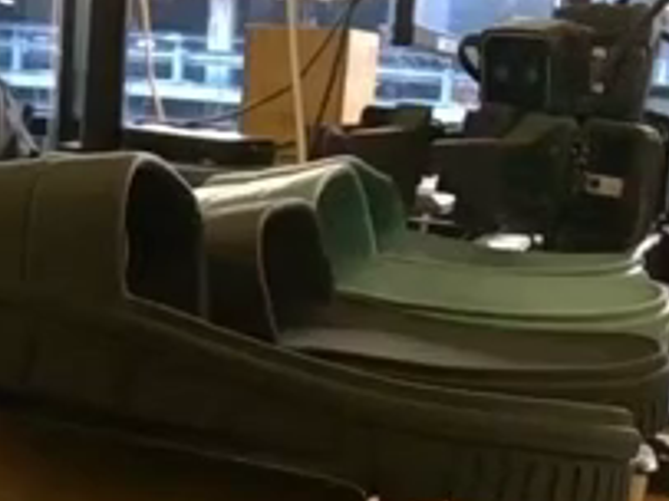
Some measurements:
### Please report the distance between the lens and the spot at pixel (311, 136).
132.4 centimetres

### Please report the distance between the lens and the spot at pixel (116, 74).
134.2 centimetres

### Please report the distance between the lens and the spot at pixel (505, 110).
66.2 centimetres

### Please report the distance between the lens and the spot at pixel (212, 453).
22.8 centimetres

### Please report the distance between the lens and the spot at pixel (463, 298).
42.1 centimetres

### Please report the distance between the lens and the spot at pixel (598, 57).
64.3 centimetres

